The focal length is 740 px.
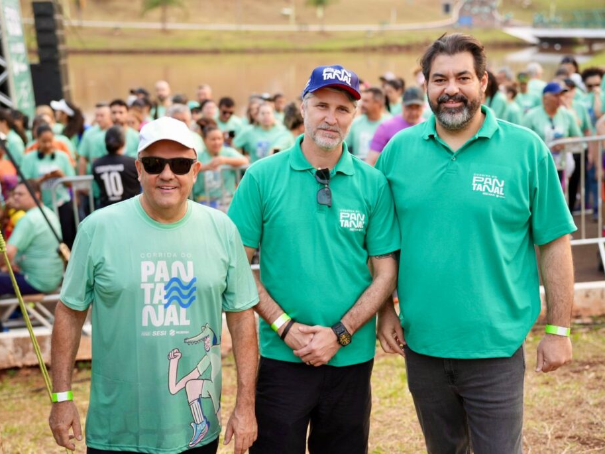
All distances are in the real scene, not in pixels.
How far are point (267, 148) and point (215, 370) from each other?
6.85m

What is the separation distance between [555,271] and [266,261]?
126 cm

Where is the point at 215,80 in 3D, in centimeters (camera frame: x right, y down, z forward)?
(-598, -1008, 5111)

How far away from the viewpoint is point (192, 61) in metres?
65.3

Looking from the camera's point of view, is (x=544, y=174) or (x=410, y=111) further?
(x=410, y=111)

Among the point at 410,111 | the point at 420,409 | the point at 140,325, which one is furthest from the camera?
the point at 410,111

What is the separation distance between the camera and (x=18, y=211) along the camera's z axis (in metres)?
7.27

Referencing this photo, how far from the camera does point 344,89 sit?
3191 millimetres

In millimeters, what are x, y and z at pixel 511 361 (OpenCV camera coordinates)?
(898, 577, 3182)

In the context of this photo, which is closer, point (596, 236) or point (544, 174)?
point (544, 174)

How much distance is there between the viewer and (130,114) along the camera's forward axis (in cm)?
1116

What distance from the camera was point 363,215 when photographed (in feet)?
10.6

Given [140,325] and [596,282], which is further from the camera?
[596,282]

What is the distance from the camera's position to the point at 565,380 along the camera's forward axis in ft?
18.2

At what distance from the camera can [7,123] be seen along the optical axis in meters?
10.5

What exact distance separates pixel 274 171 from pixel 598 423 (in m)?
2.99

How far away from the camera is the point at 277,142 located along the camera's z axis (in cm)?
949

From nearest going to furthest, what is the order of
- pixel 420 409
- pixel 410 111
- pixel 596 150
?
pixel 420 409, pixel 410 111, pixel 596 150

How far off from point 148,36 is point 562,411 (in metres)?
79.1

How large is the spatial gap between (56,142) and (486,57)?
287 inches

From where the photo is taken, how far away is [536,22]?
259 feet

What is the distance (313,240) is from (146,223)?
2.39 feet

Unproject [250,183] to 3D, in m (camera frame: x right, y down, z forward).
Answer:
(-0.23, -0.19, 3.26)
